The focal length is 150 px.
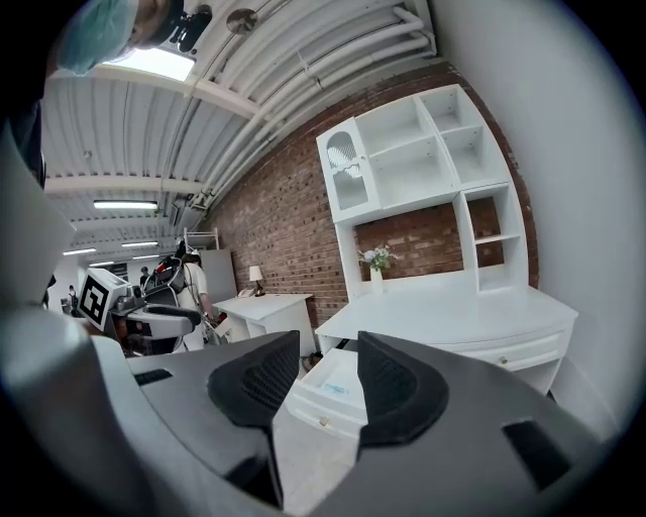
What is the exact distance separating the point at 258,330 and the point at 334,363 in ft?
2.74

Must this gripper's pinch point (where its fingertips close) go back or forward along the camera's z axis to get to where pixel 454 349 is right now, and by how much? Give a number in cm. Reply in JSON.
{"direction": "forward", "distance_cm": 24.1}

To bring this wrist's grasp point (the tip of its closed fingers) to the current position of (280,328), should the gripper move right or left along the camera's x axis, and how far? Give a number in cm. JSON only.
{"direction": "left", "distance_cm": 34.6}

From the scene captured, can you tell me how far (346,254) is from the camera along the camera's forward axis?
3.274ft

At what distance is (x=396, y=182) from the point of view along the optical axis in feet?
3.12

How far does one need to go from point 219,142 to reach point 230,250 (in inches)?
70.89

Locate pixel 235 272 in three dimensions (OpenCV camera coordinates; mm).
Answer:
(-1551, 313, 2443)

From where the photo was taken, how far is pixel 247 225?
211.4 centimetres

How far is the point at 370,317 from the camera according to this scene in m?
0.68

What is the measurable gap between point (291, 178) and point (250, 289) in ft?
5.55

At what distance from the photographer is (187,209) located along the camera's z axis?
2.74 metres

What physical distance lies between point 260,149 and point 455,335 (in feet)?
7.89

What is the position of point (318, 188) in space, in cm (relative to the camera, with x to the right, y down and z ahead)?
(-5.6, -63.4, 139.8)

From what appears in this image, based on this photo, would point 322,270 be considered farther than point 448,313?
Yes

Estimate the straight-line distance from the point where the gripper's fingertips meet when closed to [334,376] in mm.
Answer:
673

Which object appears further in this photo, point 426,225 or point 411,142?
point 426,225

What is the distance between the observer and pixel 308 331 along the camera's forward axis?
1.38 m

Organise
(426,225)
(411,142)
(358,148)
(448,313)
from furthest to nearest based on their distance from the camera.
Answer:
(426,225)
(358,148)
(411,142)
(448,313)

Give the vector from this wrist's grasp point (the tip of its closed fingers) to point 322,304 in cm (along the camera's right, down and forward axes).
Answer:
(-1.1, 44.3, 135.7)

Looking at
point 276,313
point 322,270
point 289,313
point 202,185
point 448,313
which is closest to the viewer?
point 448,313

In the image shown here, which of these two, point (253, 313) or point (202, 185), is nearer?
point (253, 313)

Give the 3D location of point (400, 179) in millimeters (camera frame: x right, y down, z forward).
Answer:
(527, -521, 934)

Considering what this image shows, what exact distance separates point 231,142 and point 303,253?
2.09 m

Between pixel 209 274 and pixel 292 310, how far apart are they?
66.43 inches

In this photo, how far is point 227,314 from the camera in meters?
1.53

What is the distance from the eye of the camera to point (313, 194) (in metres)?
1.43

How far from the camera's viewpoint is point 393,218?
105.2 cm
